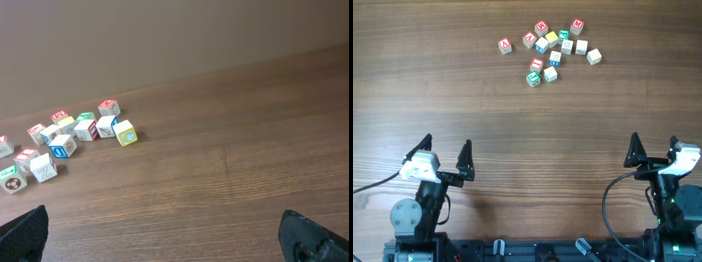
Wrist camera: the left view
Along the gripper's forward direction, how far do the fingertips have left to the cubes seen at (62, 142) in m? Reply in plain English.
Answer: The cubes seen at (62, 142) is 0.299m ahead.
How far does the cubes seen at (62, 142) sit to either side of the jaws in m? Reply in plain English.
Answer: It comes to 0.178m to the left.
